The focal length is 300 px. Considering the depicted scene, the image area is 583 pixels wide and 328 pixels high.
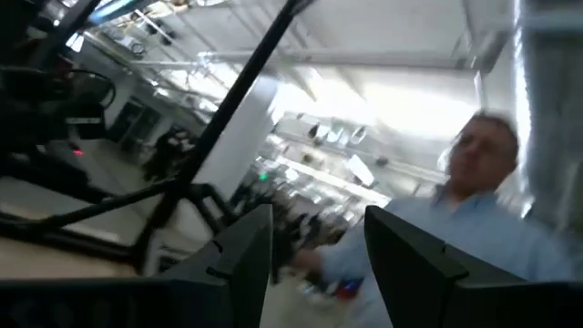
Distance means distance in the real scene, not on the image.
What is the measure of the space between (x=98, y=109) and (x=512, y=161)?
0.860 m

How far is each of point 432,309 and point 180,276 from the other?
55mm

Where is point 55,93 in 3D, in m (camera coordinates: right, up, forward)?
(-0.387, 0.119, 0.472)

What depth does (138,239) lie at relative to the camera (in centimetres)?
72.5

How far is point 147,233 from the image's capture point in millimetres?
724

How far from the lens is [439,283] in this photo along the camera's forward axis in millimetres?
63

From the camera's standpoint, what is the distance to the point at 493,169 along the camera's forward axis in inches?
26.07

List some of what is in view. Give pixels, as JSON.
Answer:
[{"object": "person", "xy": [474, 238]}]

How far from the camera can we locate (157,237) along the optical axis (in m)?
0.723

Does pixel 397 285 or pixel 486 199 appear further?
pixel 486 199

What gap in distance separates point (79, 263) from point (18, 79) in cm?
35.3

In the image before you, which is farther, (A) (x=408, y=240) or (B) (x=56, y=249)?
(B) (x=56, y=249)

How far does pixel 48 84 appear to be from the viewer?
1.540 feet

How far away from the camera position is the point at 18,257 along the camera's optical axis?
0.500m

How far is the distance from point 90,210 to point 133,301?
0.761m

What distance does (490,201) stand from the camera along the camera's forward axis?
66.0 cm

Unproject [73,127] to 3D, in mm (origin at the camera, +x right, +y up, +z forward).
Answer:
(-366, 66, 483)

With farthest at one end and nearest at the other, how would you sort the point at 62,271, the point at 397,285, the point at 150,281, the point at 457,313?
the point at 62,271
the point at 397,285
the point at 457,313
the point at 150,281
